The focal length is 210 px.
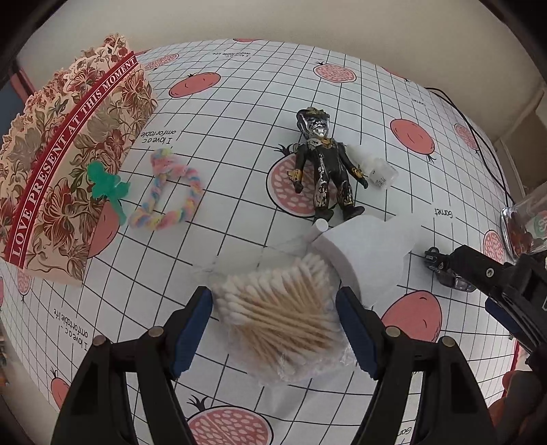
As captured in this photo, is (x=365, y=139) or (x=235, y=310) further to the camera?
(x=365, y=139)

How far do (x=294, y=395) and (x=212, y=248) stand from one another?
0.394 feet

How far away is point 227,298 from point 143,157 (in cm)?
16.8

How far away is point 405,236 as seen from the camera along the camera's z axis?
0.428 ft

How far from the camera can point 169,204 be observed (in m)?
0.156

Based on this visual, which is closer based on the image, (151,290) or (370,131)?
(151,290)

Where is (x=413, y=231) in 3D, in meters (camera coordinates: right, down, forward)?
(0.107, -0.003, 0.133)

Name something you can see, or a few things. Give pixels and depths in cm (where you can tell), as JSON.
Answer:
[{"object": "black figurine", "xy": [325, 164], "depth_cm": 14.0}, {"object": "green clip", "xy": [109, 188], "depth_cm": 12.8}, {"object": "small white bottle", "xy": [376, 169], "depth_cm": 15.1}, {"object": "floral box", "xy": [65, 153]}, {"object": "pastel braided ring", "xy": [171, 191]}]

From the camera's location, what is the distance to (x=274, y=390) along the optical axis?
0.114 metres

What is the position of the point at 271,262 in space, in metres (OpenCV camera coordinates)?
(0.000, 0.018, 0.144)

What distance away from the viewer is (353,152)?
0.173 m

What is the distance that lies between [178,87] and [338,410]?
0.392m

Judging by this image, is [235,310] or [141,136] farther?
[141,136]

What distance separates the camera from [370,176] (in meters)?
0.159

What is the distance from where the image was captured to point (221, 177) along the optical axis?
0.165m

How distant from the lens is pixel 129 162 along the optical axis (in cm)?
17.2

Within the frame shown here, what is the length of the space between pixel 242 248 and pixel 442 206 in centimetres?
20.2

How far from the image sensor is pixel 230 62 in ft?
0.775
